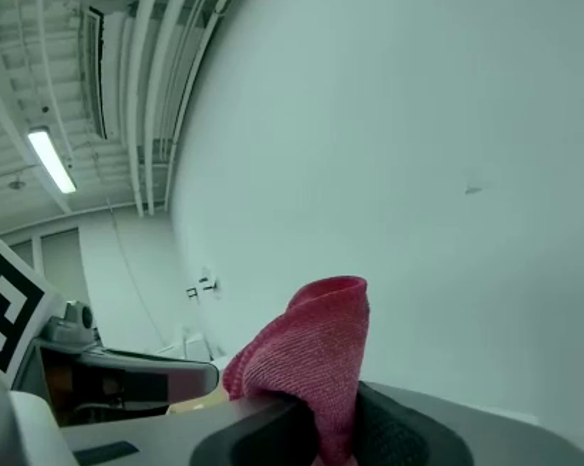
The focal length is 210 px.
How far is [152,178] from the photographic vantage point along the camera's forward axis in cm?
278.9

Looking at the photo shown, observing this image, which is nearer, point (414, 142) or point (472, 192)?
point (472, 192)

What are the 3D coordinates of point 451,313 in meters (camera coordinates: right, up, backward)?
(0.290, -0.141, -0.307)

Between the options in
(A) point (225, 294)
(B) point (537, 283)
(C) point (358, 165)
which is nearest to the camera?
(B) point (537, 283)

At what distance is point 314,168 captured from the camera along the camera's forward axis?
1.944 feet

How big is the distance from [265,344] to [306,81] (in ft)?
2.320

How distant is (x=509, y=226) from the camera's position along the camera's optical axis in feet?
0.748

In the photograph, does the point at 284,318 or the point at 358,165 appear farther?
the point at 358,165

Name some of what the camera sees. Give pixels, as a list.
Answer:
- strip light (49,161)

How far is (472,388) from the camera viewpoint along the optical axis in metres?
0.254

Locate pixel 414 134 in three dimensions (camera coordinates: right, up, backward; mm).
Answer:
(219, 195, -355)

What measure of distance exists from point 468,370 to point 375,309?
0.800ft

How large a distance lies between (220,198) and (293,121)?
756 mm

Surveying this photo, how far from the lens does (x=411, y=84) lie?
34.6 centimetres

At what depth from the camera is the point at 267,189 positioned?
817mm

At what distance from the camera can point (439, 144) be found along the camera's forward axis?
12.45 inches

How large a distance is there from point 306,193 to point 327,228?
12.8 cm

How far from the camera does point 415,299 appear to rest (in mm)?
369
